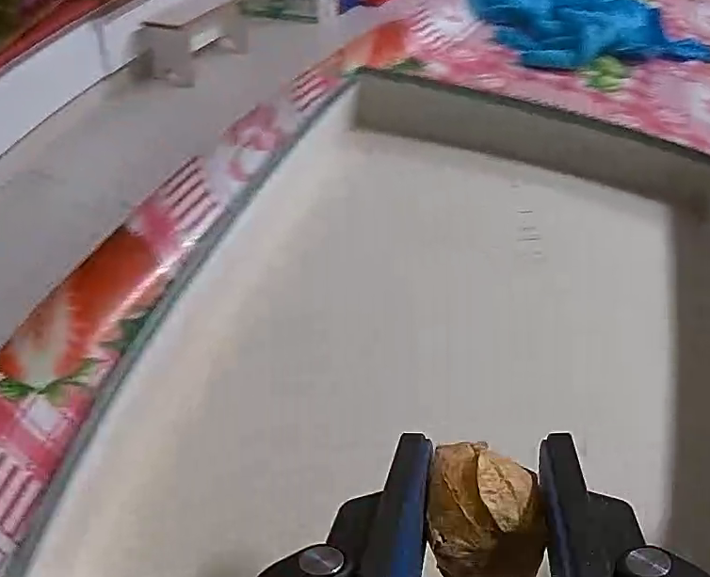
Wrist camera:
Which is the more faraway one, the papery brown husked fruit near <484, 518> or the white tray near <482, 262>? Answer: The white tray.
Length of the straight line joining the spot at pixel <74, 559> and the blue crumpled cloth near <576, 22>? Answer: Roughly 18.3 in.
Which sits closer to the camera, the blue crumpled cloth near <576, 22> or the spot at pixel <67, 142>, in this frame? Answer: The blue crumpled cloth near <576, 22>.
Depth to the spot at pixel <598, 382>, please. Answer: Roughly 8.1 in.
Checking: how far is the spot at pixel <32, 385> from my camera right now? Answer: Roughly 7.6 in.
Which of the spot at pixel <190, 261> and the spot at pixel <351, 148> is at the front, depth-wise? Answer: The spot at pixel <190, 261>.
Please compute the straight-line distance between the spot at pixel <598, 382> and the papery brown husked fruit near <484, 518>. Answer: Roughly 5.1 in.
